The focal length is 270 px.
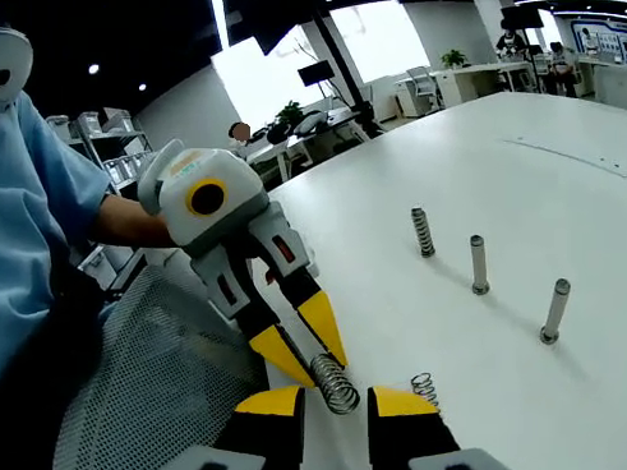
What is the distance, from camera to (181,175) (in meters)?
0.15

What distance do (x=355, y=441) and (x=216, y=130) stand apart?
466.6cm

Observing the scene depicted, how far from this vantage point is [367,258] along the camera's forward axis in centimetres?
32.9

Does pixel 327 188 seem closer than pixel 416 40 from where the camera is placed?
Yes

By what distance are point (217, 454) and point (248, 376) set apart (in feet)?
0.84

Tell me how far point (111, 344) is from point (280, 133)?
2.22 meters

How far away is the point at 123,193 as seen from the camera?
1.93 meters

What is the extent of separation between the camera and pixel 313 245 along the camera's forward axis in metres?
0.42

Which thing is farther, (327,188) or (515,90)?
(515,90)

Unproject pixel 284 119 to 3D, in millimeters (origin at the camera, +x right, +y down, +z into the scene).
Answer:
(-355, -1336, 2904)

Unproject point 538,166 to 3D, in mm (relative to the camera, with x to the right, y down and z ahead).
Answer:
(360, -125, 317)

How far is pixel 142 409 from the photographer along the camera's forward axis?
0.17 metres

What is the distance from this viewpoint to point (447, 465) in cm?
4.2

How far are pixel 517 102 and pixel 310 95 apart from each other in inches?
158.46

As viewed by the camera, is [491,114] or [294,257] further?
[491,114]

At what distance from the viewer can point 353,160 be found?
2.378ft

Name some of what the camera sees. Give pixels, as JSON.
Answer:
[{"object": "blue shirt", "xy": [14, 202]}]

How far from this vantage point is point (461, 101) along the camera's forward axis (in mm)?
2961
